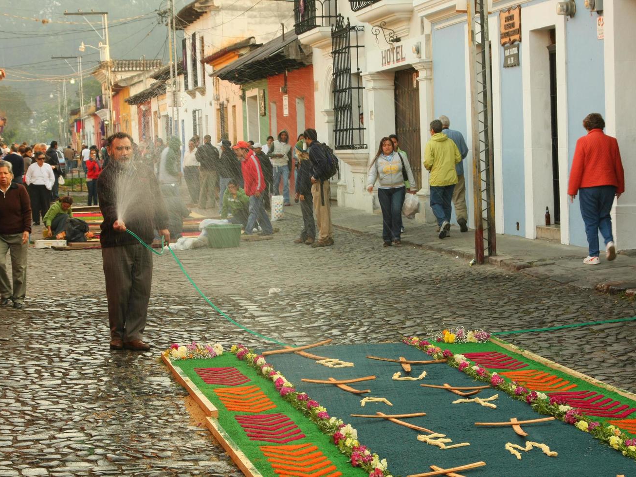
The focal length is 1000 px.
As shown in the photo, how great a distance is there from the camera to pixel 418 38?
59.0 feet

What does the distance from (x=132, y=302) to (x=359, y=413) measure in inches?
113

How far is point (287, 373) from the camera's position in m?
6.96

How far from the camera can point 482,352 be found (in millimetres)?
7444

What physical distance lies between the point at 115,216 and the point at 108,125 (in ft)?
188

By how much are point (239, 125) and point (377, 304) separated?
2725 cm

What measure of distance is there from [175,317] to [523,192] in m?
6.91

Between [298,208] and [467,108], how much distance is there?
821 cm

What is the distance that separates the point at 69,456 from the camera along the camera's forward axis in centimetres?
533

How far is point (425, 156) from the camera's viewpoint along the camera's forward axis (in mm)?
15448

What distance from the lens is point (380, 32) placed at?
66.4 ft

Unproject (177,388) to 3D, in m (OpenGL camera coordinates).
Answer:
(-0.95, -1.01, -6.76)

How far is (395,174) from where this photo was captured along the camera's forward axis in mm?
14916

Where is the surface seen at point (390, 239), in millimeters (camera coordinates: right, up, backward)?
(1100, -18, -15166)

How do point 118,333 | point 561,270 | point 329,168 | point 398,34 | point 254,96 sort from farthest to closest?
1. point 254,96
2. point 398,34
3. point 329,168
4. point 561,270
5. point 118,333

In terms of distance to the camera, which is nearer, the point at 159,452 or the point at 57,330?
the point at 159,452

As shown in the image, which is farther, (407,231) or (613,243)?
(407,231)

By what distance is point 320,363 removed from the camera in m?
7.25

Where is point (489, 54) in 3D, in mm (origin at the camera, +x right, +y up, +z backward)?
(2614, 2796, -15215)

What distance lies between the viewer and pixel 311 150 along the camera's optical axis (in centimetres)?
1534

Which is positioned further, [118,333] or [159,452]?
[118,333]

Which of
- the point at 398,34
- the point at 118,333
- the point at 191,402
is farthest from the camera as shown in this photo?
the point at 398,34

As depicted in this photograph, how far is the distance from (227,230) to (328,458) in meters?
11.1
